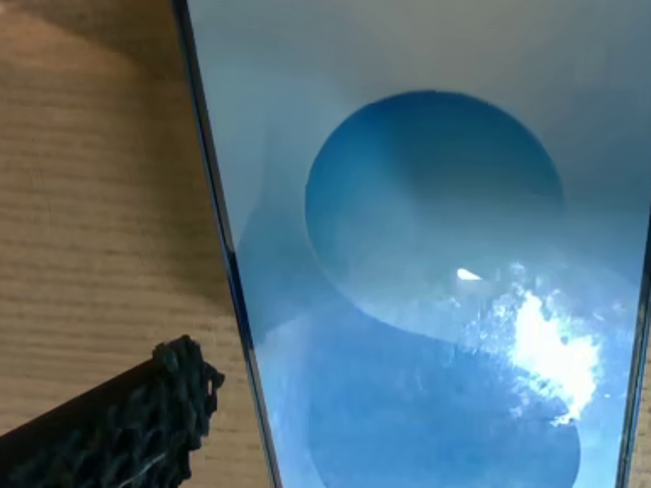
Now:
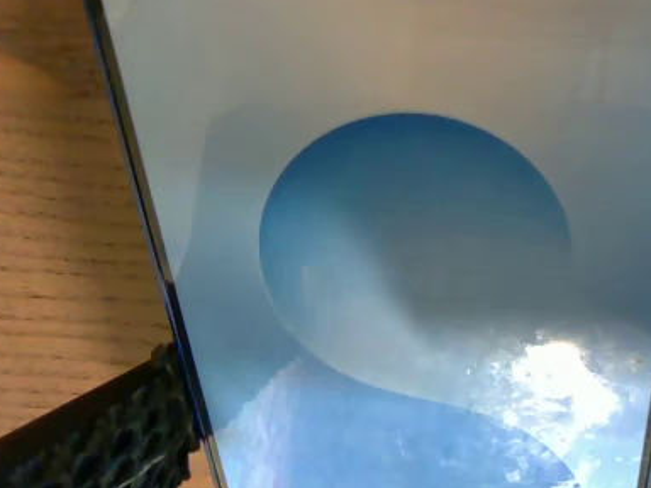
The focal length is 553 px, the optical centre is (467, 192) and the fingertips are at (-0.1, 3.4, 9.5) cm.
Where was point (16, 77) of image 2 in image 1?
[107, 63]
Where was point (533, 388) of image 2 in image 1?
[534, 330]
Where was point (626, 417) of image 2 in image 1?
[612, 355]
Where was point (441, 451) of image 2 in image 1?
[454, 388]
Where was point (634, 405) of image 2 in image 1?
[620, 344]
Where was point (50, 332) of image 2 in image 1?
[120, 284]
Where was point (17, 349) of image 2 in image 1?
[92, 299]
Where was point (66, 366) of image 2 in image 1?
[132, 315]
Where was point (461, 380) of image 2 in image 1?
[472, 322]
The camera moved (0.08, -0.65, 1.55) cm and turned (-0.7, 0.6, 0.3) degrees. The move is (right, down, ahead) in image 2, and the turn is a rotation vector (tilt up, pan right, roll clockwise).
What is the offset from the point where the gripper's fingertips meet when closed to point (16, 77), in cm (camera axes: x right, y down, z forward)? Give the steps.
Same point in image 1: (107, 63)
Lens distortion: small
With the camera's turn undone = (107, 63) rotated by (0.7, -0.6, -0.3) degrees = (97, 57)
Parallax in x = 97 - 16 = 81 px
Pixels from centre = 97 - 467 = -370 px
Depth = (focal length · move right - pixels from centre · move ahead) / parallax = (553 · 0.08 - (-370) · 1.55) / 81 = (44.24 - (-573.5)) / 81 = 617.74 / 81 = 7.6 cm
Right of the camera = (x - centre x) · depth / focal length = (16 - 467) · 7.6 / 553 = -6.2 cm
Down from the camera = (y - centre y) · depth / focal length = (77 - 192) · 7.6 / 553 = -1.6 cm
From the fingertips = (right, down, depth) - fingertips = (-6.2, -1.6, 7.6) - (-0.1, 3.4, 9.5) = (-6.1, -5.0, -1.9) cm
Would closing now pinch that exact spot? no
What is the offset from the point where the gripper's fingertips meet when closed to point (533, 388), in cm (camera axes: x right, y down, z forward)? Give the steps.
Same point in image 1: (534, 330)
Lens distortion: small
With the camera's turn undone = (534, 330) rotated by (0.7, -0.6, -0.3) degrees = (529, 322)
Parallax in y = 322 - 388 = -66 px
Pixels from centre = 322 - 192 = 130 px
Depth = (focal length · move down - pixels from centre · move ahead) / parallax = (553 · (-0.65) - 130 · 1.55) / (-66) = (-359.45 - 201.5) / (-66) = -560.95 / (-66) = 8.5 cm
Right of the camera = (x - centre x) · depth / focal length = (533 - 467) · 8.5 / 553 = 1.0 cm
Down from the camera = (y - centre y) · depth / focal length = (388 - 192) · 8.5 / 553 = 3.0 cm
From the fingertips = (right, down, depth) - fingertips = (1.0, 3.0, 8.5) - (-0.1, 3.4, 9.5) = (1.1, -0.4, -1.0) cm
Would closing now pinch that exact spot? yes
